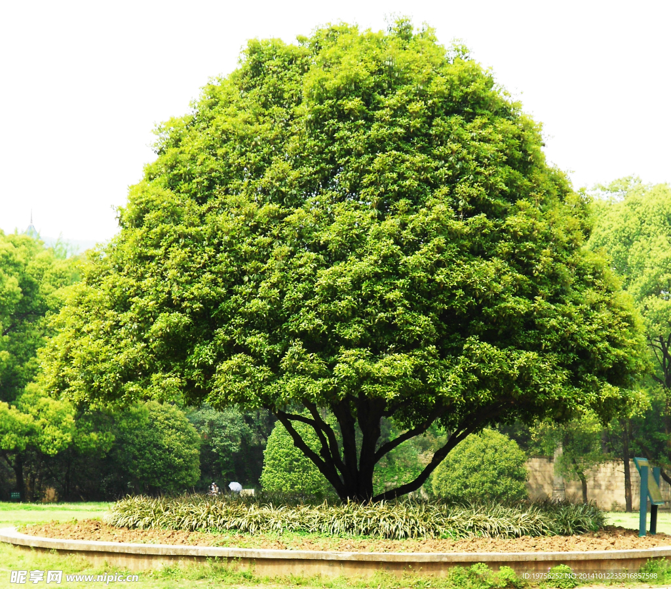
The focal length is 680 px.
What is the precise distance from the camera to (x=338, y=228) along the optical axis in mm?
12148

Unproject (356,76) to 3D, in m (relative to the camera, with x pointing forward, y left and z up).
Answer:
(13.21, -0.40, 4.22)

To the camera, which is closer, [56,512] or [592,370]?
[592,370]

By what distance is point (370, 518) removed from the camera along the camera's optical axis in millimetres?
11617

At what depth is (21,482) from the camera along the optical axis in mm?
29484

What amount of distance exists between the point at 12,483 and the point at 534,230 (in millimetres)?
28074

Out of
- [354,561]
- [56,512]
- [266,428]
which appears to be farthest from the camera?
[266,428]

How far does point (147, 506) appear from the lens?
12633mm

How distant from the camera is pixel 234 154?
13.5 metres

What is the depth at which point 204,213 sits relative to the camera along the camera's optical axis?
43.5ft

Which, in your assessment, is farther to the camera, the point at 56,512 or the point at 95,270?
the point at 56,512

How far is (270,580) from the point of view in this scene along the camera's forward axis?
993 centimetres

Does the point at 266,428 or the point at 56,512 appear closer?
the point at 56,512

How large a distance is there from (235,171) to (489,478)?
17.4 metres

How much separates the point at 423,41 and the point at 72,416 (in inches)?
834

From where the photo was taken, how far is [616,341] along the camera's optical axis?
1295cm

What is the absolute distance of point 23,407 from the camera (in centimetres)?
2709

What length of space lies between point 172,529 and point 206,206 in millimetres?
5935

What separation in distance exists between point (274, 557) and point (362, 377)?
3.13 m

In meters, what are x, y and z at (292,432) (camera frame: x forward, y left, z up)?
(14.41, 0.91, -2.91)

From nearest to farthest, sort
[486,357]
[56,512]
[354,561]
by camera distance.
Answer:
[354,561] → [486,357] → [56,512]

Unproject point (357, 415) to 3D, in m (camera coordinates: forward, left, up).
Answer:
(14.75, -0.48, -2.62)

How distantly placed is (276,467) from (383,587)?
18.4 metres
